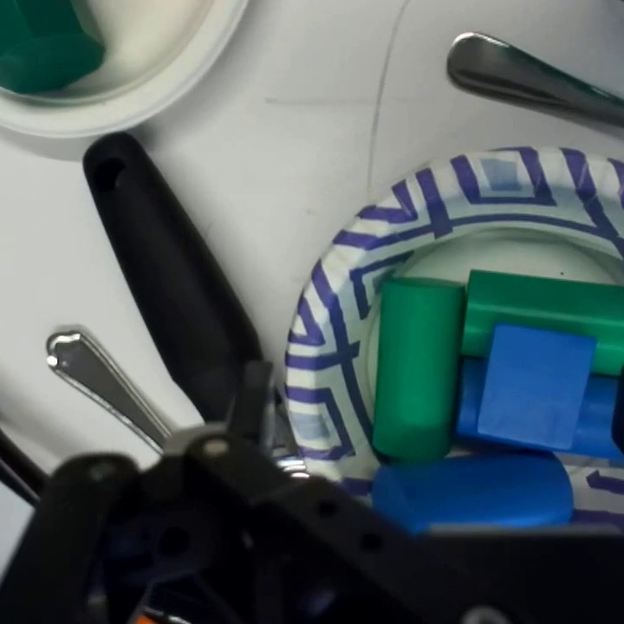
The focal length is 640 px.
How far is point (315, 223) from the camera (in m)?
0.24
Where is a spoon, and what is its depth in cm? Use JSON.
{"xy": [595, 100], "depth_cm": 21.4}
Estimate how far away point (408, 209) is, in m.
0.19
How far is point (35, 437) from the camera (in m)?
0.27
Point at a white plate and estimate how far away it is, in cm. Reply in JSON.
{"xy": [149, 100], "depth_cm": 22.5}
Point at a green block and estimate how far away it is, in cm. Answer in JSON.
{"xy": [38, 44], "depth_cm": 20.6}
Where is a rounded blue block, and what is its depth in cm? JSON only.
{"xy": [470, 490], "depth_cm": 18.8}
